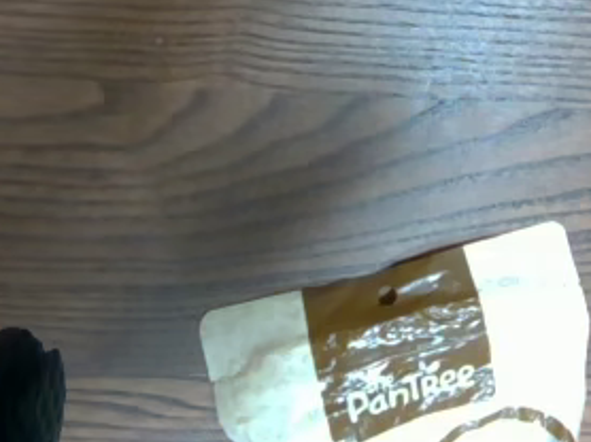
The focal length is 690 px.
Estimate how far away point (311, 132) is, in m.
0.276
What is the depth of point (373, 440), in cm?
27.1
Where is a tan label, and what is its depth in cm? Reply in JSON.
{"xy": [398, 319], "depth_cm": 27.4}
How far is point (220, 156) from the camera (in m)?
0.274
